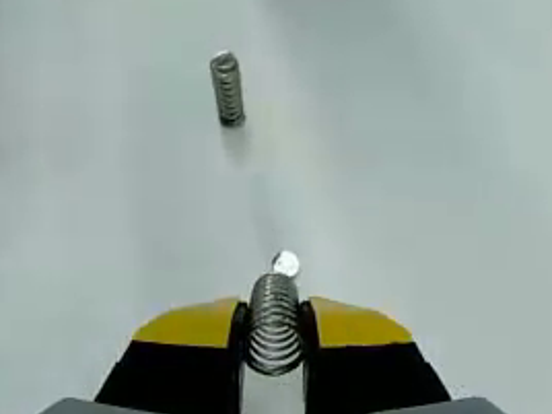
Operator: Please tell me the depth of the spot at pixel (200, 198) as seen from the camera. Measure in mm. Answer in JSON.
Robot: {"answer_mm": 249}
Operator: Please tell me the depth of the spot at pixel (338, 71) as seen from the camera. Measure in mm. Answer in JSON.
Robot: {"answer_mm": 285}
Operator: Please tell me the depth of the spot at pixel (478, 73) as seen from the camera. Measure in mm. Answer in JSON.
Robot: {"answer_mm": 287}
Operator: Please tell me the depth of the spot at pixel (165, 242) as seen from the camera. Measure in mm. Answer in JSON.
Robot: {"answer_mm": 238}
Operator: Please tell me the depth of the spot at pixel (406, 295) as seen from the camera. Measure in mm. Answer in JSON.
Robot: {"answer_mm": 229}
